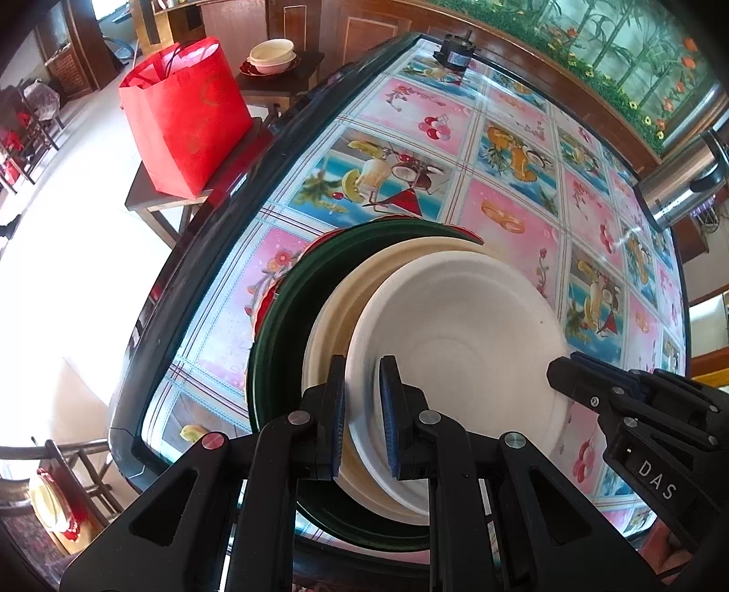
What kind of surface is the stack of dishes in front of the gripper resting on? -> It is resting on a table with a colourful covering patterned with fruit, drinks and flowers.
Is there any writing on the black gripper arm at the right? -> Yes, there is
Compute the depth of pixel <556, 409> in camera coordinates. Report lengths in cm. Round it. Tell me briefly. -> Roughly 12 cm.
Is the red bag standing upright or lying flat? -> Standing upright
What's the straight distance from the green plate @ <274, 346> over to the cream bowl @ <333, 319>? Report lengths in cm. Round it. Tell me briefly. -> It comes to 3 cm.
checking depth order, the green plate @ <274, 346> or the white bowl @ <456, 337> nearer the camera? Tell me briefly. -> The green plate, I think.
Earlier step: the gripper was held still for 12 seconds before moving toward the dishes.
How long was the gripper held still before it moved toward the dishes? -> The gripper was held still for 12 seconds.
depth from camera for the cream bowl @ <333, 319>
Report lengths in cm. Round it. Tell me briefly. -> About 12 cm from the camera.
